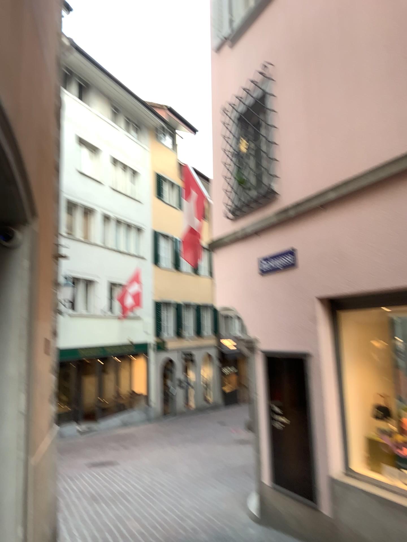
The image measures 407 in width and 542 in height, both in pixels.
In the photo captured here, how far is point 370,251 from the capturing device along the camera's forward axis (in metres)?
4.04

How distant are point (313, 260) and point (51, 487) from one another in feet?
10.8

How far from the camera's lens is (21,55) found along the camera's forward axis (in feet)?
8.43

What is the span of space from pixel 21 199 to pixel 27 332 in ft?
2.97

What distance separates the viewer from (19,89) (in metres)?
2.60

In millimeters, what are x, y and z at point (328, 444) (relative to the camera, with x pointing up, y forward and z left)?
(-1743, 4504, -1235)

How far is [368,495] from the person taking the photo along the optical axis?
408 cm

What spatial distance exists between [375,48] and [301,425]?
384cm

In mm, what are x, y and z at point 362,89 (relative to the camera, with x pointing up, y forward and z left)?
(1664, 4172, -1456)

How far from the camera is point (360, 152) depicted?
13.7ft

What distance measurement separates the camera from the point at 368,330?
4812mm

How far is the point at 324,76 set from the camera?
4.70m

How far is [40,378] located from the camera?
3508 millimetres

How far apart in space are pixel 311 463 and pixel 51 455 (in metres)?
2.64

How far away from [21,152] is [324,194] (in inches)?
115

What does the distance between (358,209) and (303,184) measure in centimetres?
89

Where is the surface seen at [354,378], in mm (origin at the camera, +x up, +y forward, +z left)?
(-1157, 4781, -1579)

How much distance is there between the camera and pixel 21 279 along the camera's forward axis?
3.12m
